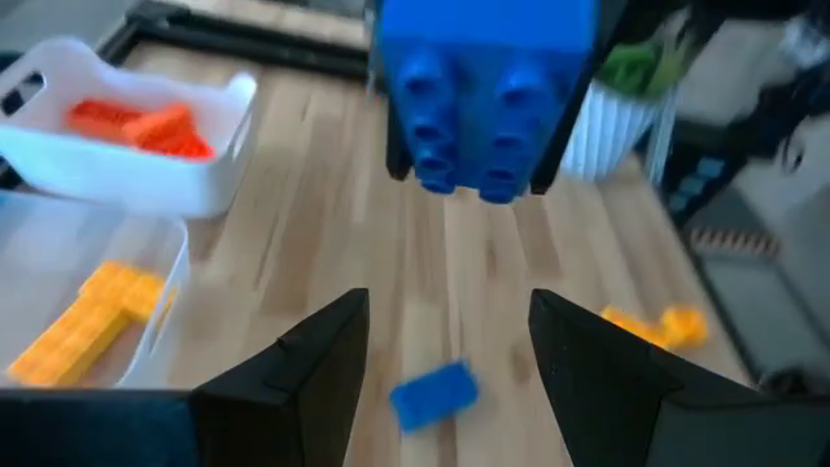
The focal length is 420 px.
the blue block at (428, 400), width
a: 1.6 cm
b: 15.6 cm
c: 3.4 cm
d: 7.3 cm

c

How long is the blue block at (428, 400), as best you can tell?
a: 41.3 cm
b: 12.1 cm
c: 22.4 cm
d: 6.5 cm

d

